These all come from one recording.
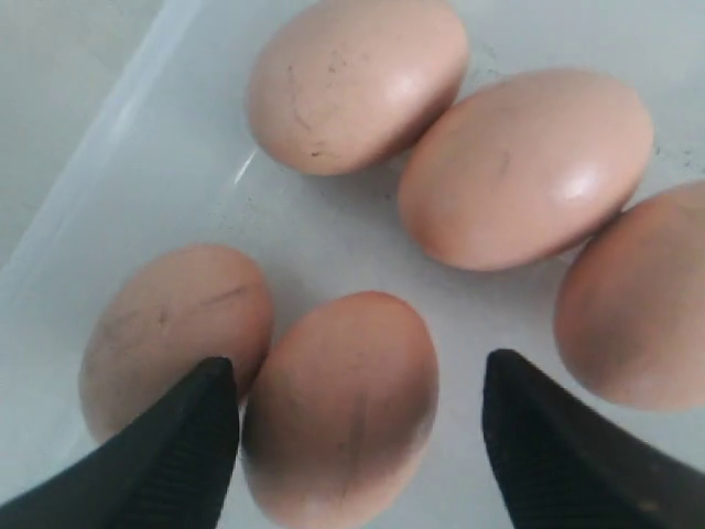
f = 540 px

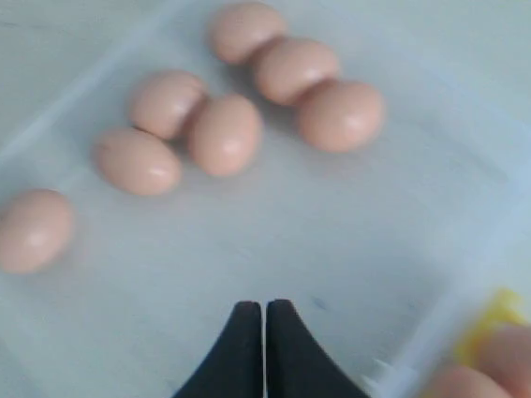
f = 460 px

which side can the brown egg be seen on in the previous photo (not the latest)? Right
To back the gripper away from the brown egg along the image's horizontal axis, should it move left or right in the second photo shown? Right
